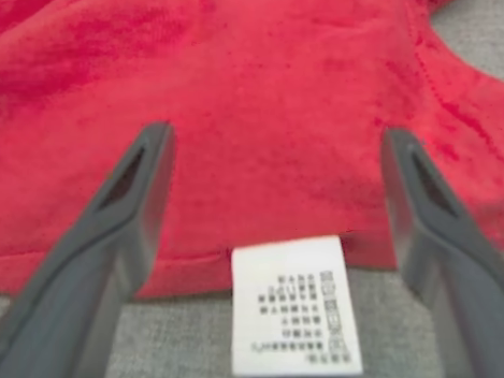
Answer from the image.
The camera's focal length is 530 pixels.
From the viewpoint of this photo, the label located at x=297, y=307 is 4.5 in away.
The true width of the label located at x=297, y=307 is 1.0 in.
